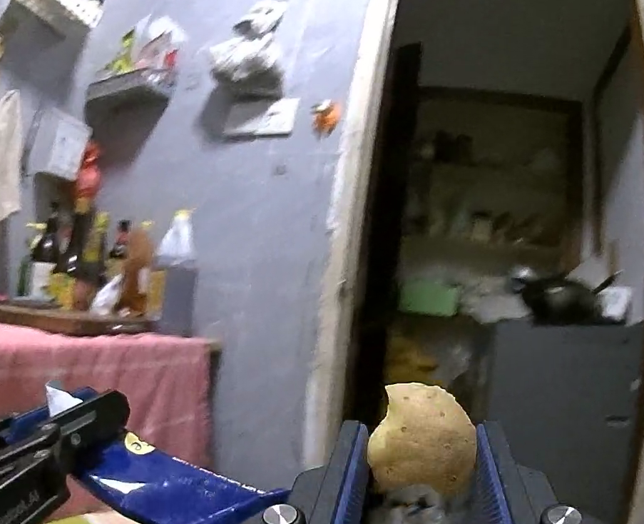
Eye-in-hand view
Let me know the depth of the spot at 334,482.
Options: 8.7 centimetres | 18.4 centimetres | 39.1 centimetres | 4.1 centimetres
8.7 centimetres

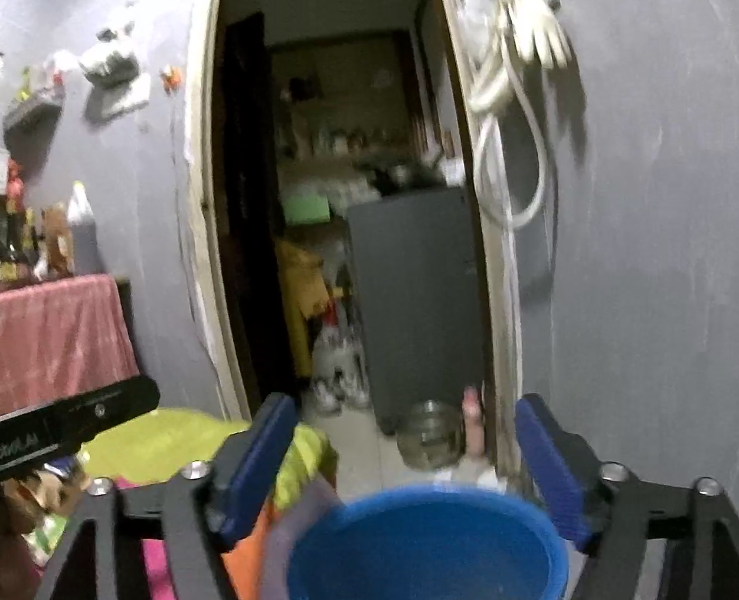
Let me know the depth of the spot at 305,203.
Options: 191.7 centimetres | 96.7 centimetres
191.7 centimetres

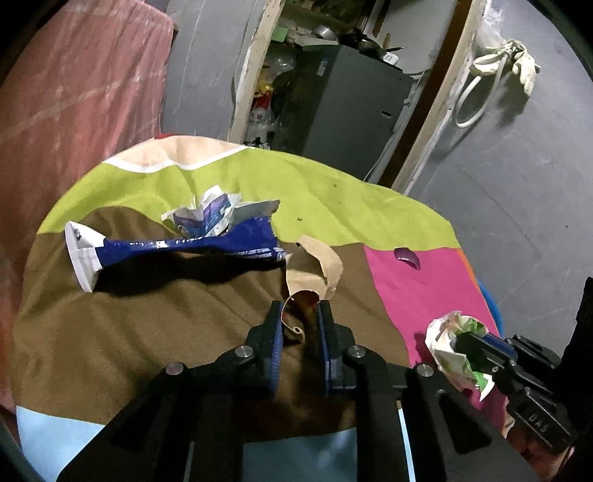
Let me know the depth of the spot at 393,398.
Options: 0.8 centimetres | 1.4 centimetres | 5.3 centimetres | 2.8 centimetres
5.3 centimetres

